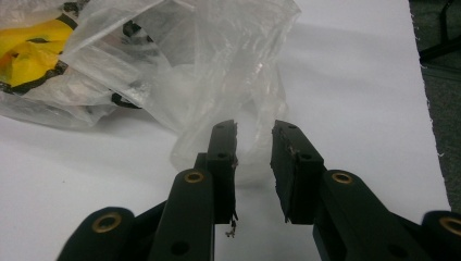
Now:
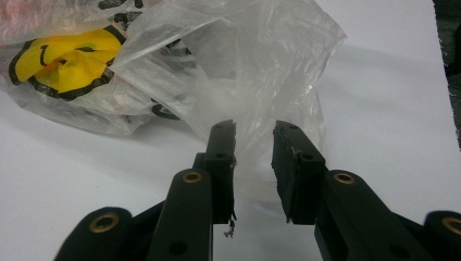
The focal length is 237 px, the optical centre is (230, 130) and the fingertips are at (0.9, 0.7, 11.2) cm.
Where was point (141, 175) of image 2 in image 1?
[109, 168]
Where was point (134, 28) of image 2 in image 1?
[83, 16]
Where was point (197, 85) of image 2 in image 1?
[159, 73]
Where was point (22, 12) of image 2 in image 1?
out of view
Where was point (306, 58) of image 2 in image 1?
[254, 35]
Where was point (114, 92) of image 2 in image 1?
[69, 83]
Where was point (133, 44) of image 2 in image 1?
[80, 31]
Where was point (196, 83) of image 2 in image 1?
[158, 71]
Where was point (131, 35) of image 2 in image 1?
[79, 22]
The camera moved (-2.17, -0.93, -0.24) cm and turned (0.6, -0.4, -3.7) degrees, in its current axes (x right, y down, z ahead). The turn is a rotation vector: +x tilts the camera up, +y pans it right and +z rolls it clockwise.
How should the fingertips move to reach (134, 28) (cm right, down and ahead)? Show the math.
Match in image 1: (83, 16)
Lens distortion: small
With the camera's turn undone = (83, 16) rotated by (-0.6, 0.4, 3.7) degrees = (94, 10)
Disparity in x = 94 - 134 = -40 px
Pixels from centre = 94 - 230 = -136 px
Depth = (focal length · move right - pixels from centre · move ahead) / disparity = (237 · (-2.17) - (-136) · (-0.24)) / (-40) = (-514.29 - 32.64) / (-40) = -546.93 / (-40) = 13.7 cm
Right of the camera = (x - centre x) · depth / focal length = (134 - 230) · 13.7 / 237 = -5.5 cm
Down from the camera = (y - centre y) · depth / focal length = (28 - 130) · 13.7 / 237 = -5.9 cm
From the fingertips = (right, down, depth) - fingertips = (-5.5, -5.9, 13.7) - (0.9, 0.7, 11.2) = (-6.4, -6.6, 2.5) cm
If I closed now, would that point be between the fingertips? no
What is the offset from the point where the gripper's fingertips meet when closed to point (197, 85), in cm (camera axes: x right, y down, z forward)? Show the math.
Match in image 1: (159, 73)
Lens distortion: small
With the camera's turn undone = (159, 73) rotated by (-0.6, 0.4, 3.7) degrees = (165, 71)
Disparity in x = 165 - 197 = -32 px
Pixels from centre = 165 - 230 = -65 px
Depth = (focal length · move right - pixels from centre · move ahead) / disparity = (237 · (-2.17) - (-65) · (-0.24)) / (-32) = (-514.29 - 15.6) / (-32) = -529.89 / (-32) = 16.6 cm
Right of the camera = (x - centre x) · depth / focal length = (197 - 230) · 16.6 / 237 = -2.3 cm
Down from the camera = (y - centre y) · depth / focal length = (85 - 130) · 16.6 / 237 = -3.2 cm
From the fingertips = (right, down, depth) - fingertips = (-2.3, -3.2, 16.6) - (0.9, 0.7, 11.2) = (-3.2, -3.9, 5.4) cm
If I closed now, would that point be between the fingertips? no
